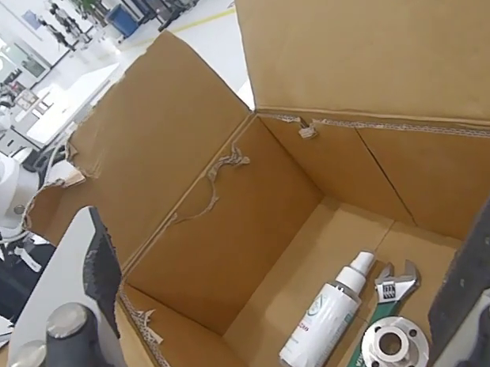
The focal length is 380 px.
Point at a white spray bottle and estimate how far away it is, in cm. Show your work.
Pixel: (328, 317)
Opposite edges: (312, 301), (348, 324)
Size in the image = sqrt((348 - 312)**2 + (324 - 301)**2) = 43 px
Physical size ~ 3.9 cm
Distance = focal length * physical size / size in the image = 380 * 3.9 / 43 = 34.5 cm
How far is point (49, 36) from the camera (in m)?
5.639
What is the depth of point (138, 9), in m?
5.322
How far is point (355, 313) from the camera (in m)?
0.362
